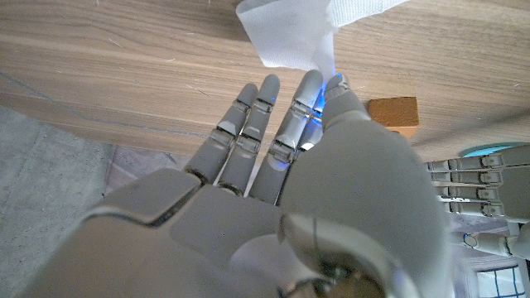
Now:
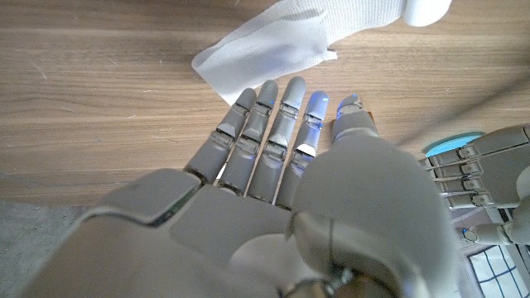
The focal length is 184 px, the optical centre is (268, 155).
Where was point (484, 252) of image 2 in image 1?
[494, 272]
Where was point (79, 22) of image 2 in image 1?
out of view
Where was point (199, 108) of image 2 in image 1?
[236, 62]
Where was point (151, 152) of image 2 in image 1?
[182, 102]
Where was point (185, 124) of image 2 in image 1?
[219, 77]
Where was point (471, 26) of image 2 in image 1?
out of view
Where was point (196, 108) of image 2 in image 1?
[234, 62]
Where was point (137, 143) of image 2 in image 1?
[170, 90]
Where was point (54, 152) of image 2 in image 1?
[96, 86]
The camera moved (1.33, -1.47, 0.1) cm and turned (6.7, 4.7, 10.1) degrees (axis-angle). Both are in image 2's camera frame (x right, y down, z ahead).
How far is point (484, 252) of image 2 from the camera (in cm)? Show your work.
In image 1: (494, 272)
Lens distortion: small, but non-square pixels can throw off triangulation
Estimated depth ≈ 70.5 cm
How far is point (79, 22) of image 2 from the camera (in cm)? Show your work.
In image 1: out of view, so can't triangulate
Estimated depth ≈ 13.5 cm
